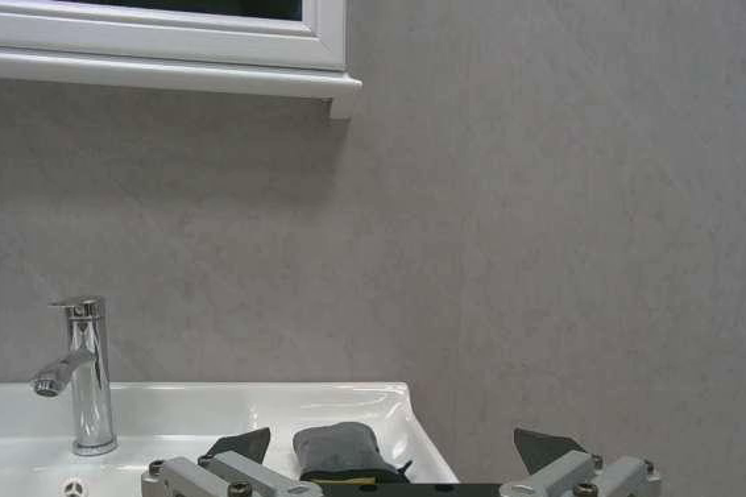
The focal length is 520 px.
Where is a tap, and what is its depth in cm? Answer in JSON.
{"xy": [82, 368], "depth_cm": 60.0}
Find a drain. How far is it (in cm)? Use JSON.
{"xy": [74, 491], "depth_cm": 57.7}
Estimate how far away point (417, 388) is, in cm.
75.1
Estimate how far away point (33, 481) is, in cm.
57.4
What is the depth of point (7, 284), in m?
0.661
